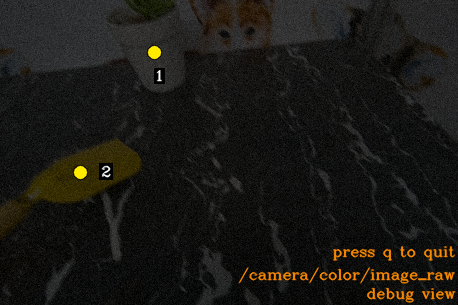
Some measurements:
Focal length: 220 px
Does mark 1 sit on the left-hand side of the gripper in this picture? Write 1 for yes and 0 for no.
1
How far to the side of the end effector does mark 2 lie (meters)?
0.155 meters to the left
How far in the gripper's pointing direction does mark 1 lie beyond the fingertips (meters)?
0.239 meters
